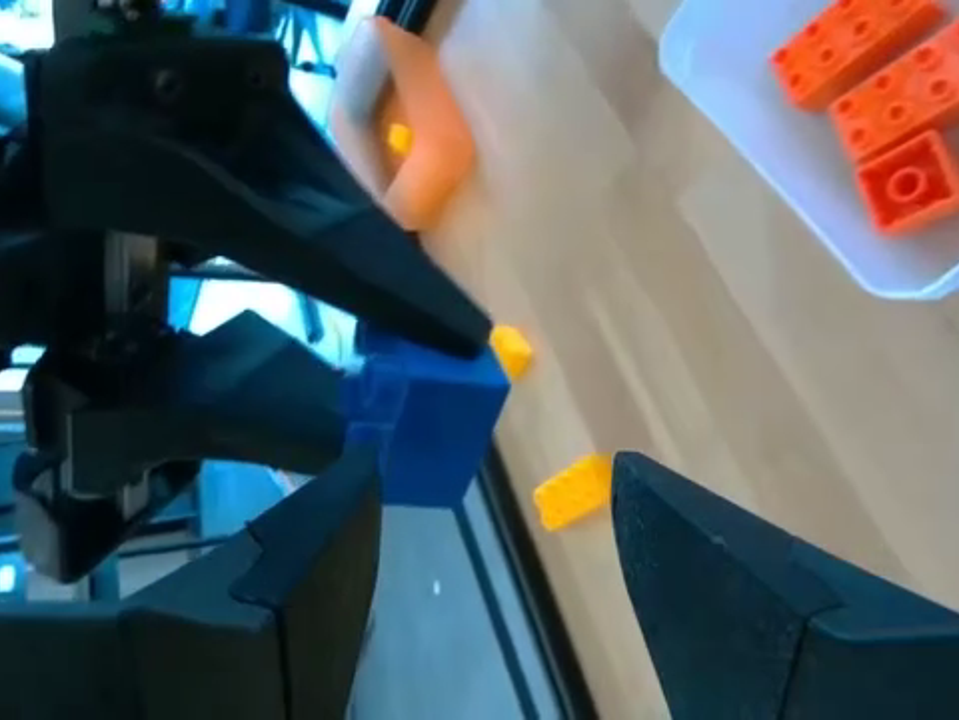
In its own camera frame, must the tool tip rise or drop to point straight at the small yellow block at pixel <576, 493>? Down.
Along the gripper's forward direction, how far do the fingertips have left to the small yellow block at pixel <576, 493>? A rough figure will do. Something like 0.30 m.
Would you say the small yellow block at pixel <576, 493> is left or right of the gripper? It's right for the small yellow block at pixel <576, 493>.
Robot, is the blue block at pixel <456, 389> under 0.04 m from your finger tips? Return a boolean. True
